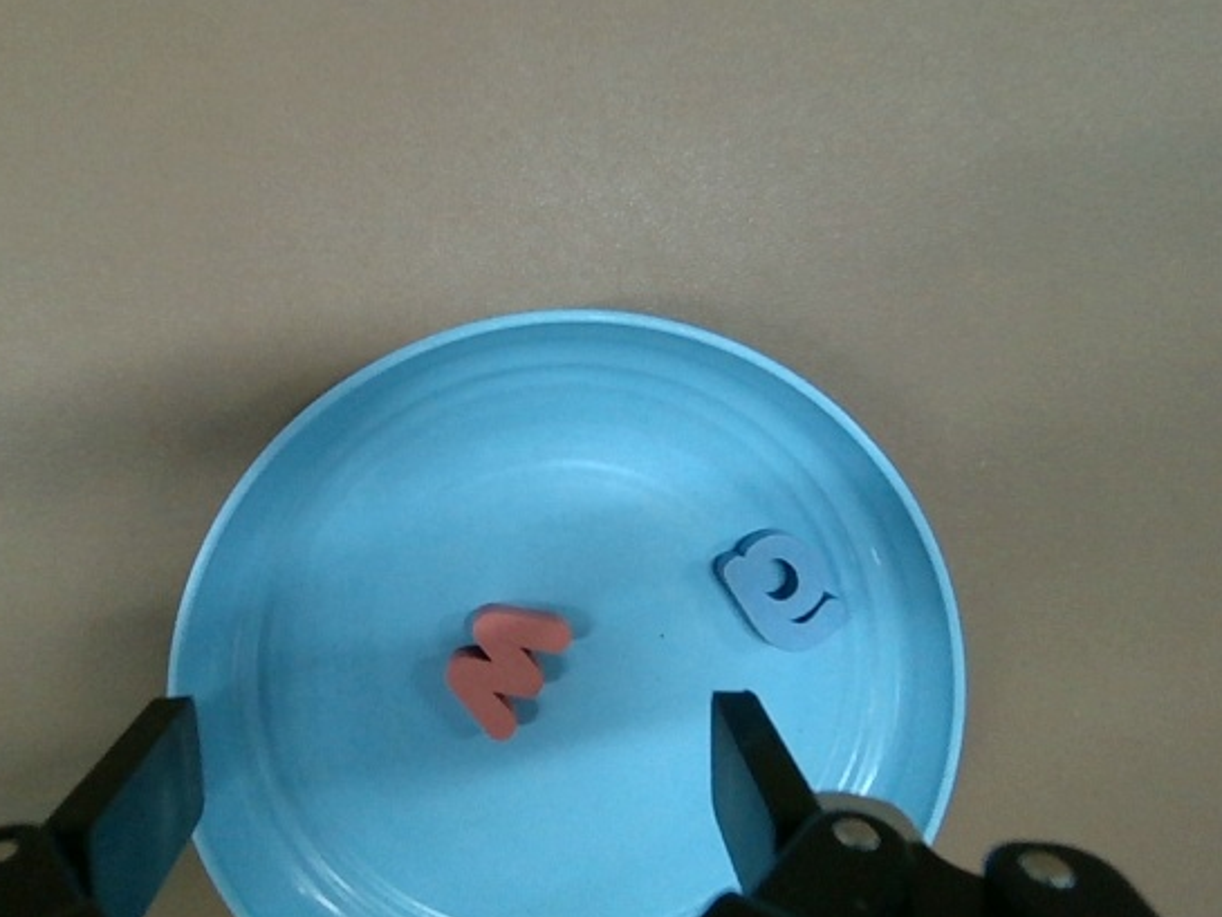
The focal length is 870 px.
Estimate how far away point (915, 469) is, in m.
0.236
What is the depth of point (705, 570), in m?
0.231
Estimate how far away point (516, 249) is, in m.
0.228
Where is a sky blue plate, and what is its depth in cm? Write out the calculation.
Location: (566, 462)
Edges: (180, 617), (956, 617)
Size in the image = 956 - 180 = 776 px
Actual size: about 18.9 cm
Depth = focal length * actual size / size in the image = 870 * 18.9 / 776 = 21.2 cm
